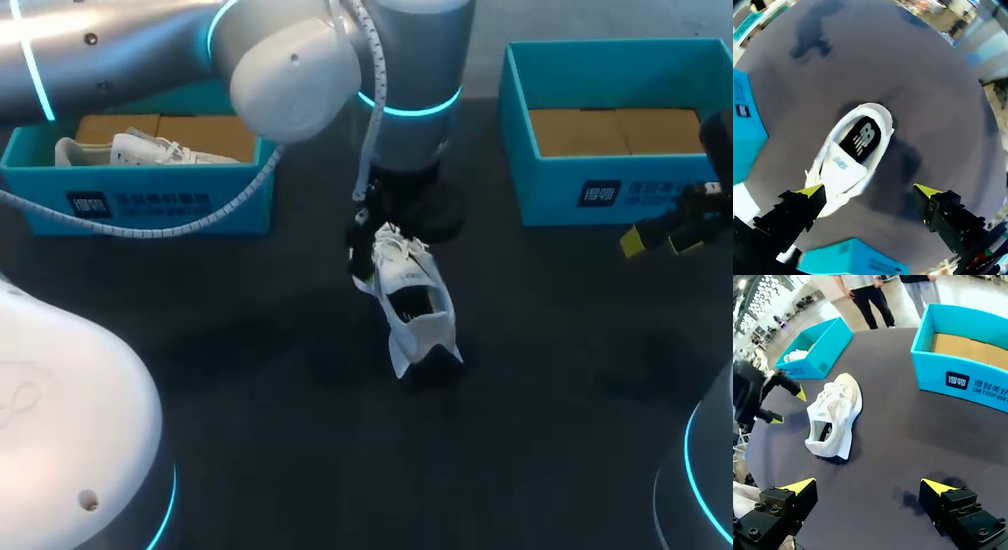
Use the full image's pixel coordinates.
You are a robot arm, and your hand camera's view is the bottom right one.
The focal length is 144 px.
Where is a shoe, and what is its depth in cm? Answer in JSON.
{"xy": [835, 414], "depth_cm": 36.0}
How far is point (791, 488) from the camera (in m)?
0.079
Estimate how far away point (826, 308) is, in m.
3.573
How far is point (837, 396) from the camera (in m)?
0.380
